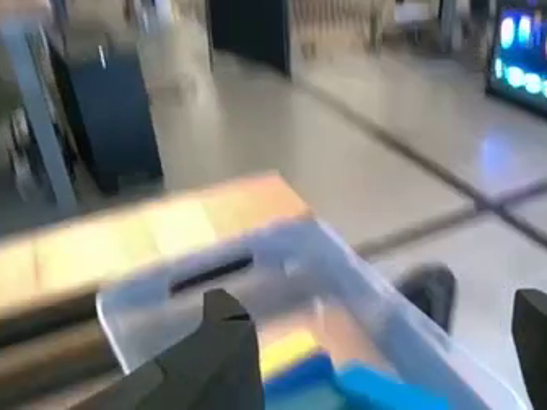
Horizontal centring requires the blue block seen at (402, 407) to move toward the left.
to line up with the gripper, the yellow block seen at (287, 350) should go in the frame to the right.
best vertical move in the frame to get away from the yellow block seen at (287, 350): up
